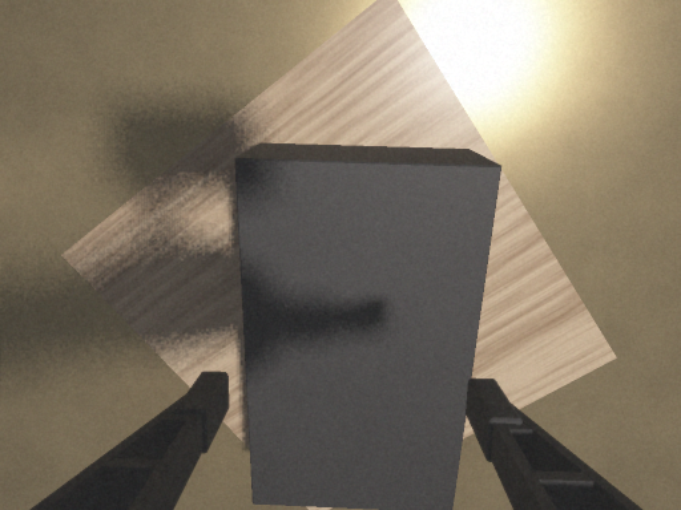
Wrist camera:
**Question:** What's the as-the-crow-flies distance from the spot at 381,29 to the box seen at 361,319?
**Answer:** About 6.3 inches, straight-line.

**Question:** Looking at this photo, what's the depth of the box seen at 361,319?
**Answer:** The camera is 9.5 inches from the box seen at 361,319.

**Question:** If I drew a straight line from the spot at 294,393 to the spot at 208,237, how long would it be?
**Answer:** approx 4.5 inches

**Question:** Can you tell how far the spot at 294,393 is from the camera?
**Answer:** Depth: 10.2 inches.

**Question:** What depth would a depth sensor at the camera report for the spot at 208,237?
**Answer:** I'd estimate 11.8 inches.

**Question:** So how far away from us is the spot at 458,75 in this picture?
**Answer:** Around 10.4 inches.

**Question:** Find the distance between the spot at 142,137 and the spot at 322,23.
**Answer:** About 5.0 inches, straight-line.

